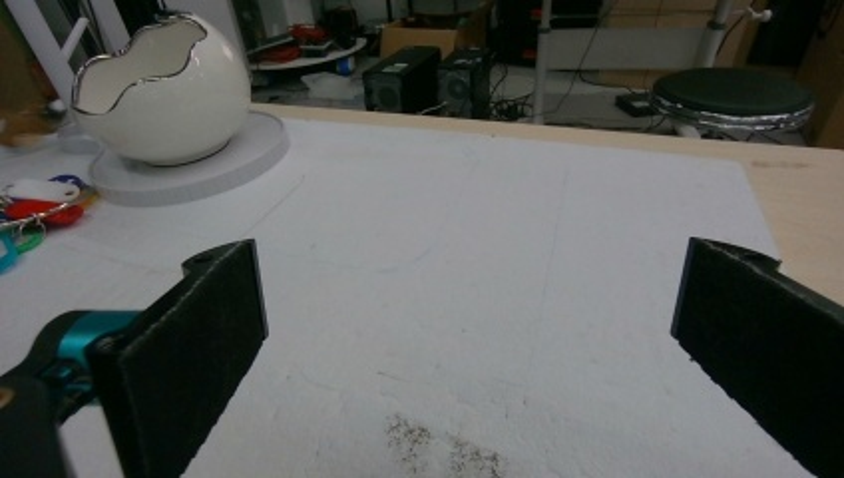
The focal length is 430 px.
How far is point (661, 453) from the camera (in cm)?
16.4
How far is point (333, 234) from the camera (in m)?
0.293
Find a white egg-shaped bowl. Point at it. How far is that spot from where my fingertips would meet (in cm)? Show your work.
Where the fingertips would meet: pixel (455, 263), depth ≈ 11.2 cm
White egg-shaped bowl: pixel (162, 92), depth ≈ 30.5 cm
Ahead = object depth − fingertip depth = 30.5 − 11.2 = 19.3 cm
Right of the fingertips ≈ -19.3 cm
Down from the fingertips ≈ -11.0 cm
Total distance = √(ahead² + right² + down²) = √(19.3² + (-19.3)² + (-11.0)²) = 29.4 cm
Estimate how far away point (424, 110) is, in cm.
185.4
